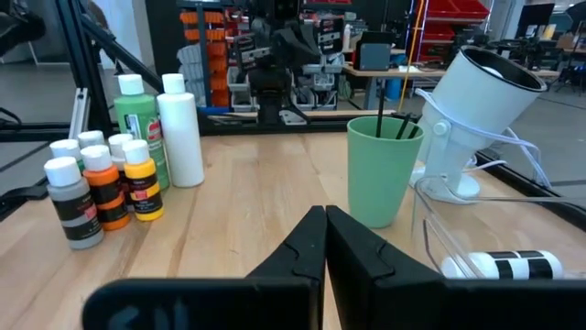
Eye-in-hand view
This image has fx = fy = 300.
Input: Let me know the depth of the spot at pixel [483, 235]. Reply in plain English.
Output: It's roughly 36.4 centimetres from the lens.
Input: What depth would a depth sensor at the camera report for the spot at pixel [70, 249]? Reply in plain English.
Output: 32.6 centimetres.
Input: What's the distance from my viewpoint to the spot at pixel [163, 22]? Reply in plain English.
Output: Roughly 325.3 centimetres from the viewpoint.
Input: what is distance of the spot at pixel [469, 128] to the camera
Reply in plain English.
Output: Depth: 37.1 centimetres.
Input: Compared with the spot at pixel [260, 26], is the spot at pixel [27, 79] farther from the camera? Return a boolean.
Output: True
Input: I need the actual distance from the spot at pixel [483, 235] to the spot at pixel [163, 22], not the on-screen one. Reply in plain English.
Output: Looks like 373.0 centimetres.
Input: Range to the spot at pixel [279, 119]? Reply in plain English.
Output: It's 67.7 centimetres away.
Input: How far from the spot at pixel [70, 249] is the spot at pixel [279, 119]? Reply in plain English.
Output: Best guess: 45.7 centimetres.
